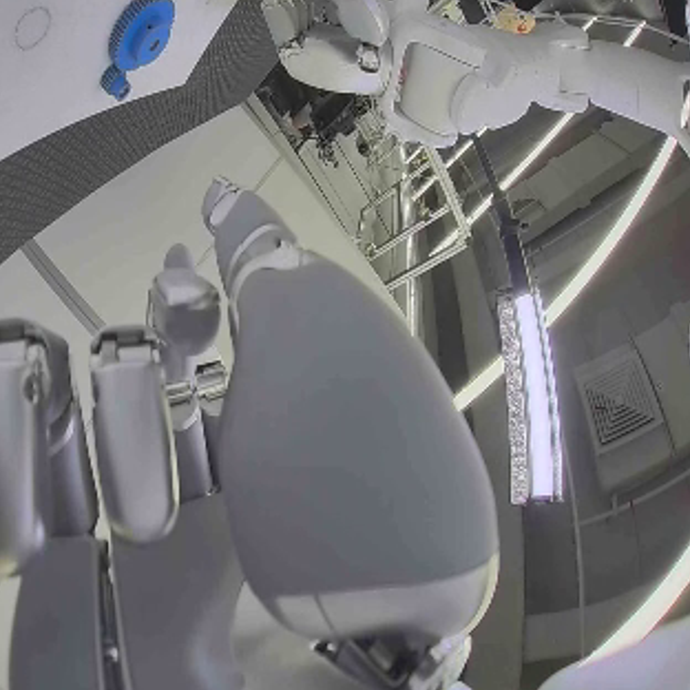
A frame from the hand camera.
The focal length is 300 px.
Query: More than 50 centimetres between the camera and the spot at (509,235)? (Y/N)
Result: Y
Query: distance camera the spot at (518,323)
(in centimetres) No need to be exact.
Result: Roughly 66 centimetres.
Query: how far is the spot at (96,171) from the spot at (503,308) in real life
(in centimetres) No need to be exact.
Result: approx 82 centimetres
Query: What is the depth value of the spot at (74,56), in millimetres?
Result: Approximately 103 millimetres.
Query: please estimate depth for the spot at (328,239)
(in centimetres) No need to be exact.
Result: Approximately 137 centimetres.
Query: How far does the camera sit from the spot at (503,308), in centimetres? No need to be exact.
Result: It's roughly 69 centimetres from the lens.
